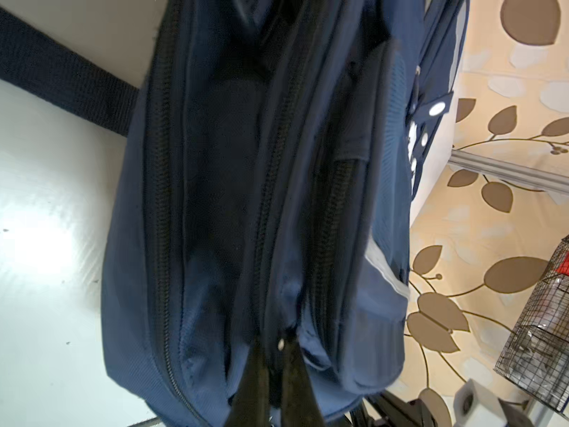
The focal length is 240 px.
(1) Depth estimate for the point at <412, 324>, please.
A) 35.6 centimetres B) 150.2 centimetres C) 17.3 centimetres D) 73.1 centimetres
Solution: D
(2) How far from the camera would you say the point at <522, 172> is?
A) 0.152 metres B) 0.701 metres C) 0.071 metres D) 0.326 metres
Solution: B
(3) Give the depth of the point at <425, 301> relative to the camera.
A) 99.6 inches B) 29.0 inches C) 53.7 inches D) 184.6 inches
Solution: B
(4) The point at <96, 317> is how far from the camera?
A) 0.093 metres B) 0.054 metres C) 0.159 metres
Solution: C
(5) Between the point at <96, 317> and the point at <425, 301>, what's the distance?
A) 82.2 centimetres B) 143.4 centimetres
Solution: A
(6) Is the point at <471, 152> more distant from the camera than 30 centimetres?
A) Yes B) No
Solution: A
